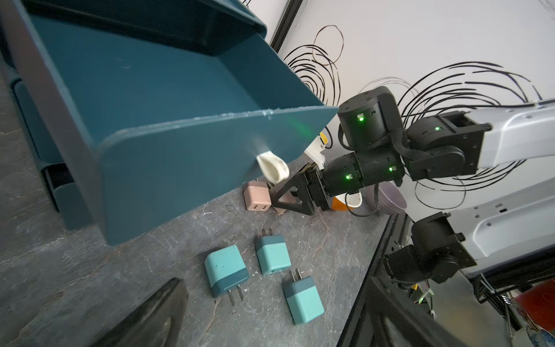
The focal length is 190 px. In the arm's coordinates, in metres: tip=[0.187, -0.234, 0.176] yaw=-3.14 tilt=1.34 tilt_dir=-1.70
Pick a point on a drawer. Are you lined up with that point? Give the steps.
Drawer: pixel (179, 168)
Going straight down, the gripper lands at: (191, 345)
Offset right in the image ≈ -0.059 m
Offset up in the image ≈ 0.025 m
Image right, in the arm's axes = (cos(yaw), sin(yaw)) = (cos(-3.14), sin(-3.14)) = (-1.000, -0.002)
Image up, in the arm's axes = (-sin(yaw), cos(yaw)) = (0.002, -1.000)
Move = offset right × image right + offset up × image up = -0.059 × (-1.000, -0.002) + 0.025 × (0.002, -1.000) = (0.059, -0.025) m
New position = tip + move = (0.187, -0.234) + (0.059, -0.025) = (0.246, -0.259) m
Distance to move = √(0.059² + (-0.025)²) = 0.064 m
Lined up (within 0.02 m)? 0.064 ≥ 0.02, so no
